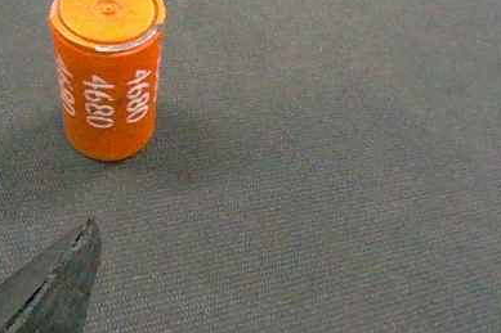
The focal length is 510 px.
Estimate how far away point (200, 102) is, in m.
0.27
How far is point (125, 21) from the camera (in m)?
0.19
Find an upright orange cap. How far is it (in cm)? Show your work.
Pixel: (107, 66)
Endpoints: (57, 66), (160, 66)
Size in pixels = 160 - 57 = 103 px
True size ≈ 3.9 cm
Depth = focal length × true size / size in pixels = 510 × 3.9 / 103 = 19.3 cm
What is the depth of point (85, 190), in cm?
22.5
